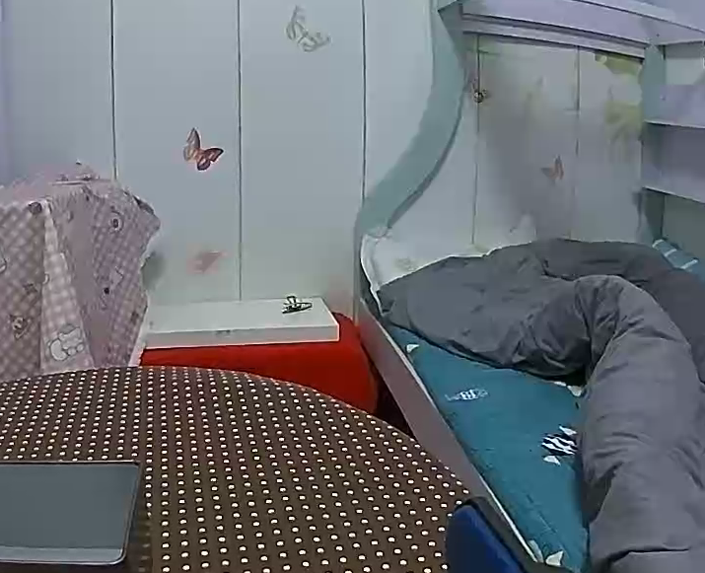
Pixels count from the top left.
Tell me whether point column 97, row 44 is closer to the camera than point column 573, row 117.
Yep
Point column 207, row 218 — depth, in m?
About 1.87 metres
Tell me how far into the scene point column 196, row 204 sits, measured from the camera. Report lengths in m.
About 1.85 metres
